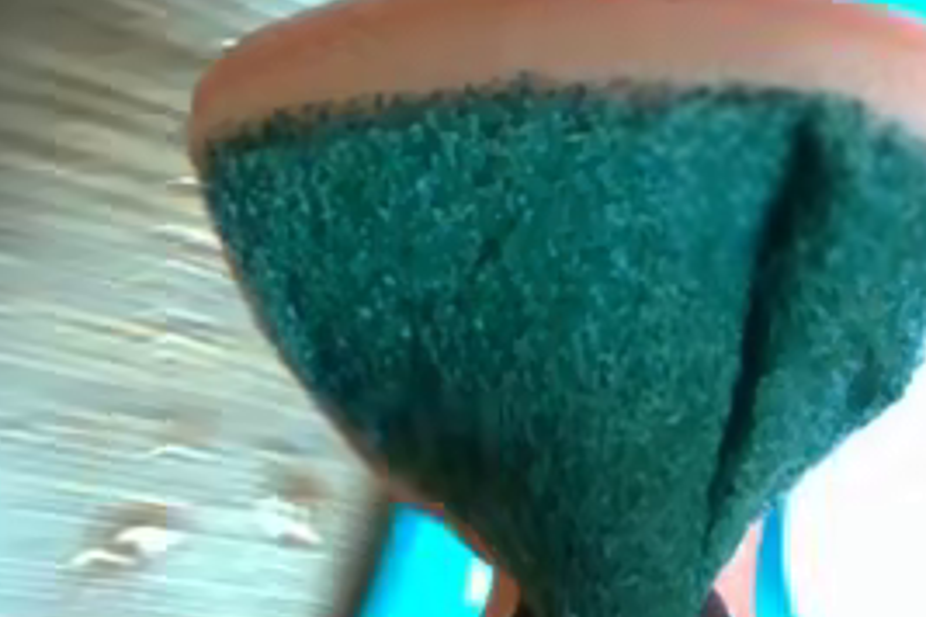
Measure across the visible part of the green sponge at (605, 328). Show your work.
True span ≈ 3.9 cm
Edges: (293, 111), (803, 466)
Span in the image = √((803 − 293)² + (466 − 111)²) = 621 px
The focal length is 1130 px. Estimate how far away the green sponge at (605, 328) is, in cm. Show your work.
Distance = focal length × true span / span in the image = 1130 × 3.9 / 621 = 7.1 cm
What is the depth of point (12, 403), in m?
0.245
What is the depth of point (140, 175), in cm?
23.9
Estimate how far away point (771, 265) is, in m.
0.066
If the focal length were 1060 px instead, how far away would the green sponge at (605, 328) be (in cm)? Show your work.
Distance = focal length × true span / span in the image = 1060 × 3.9 / 621 = 6.7 cm
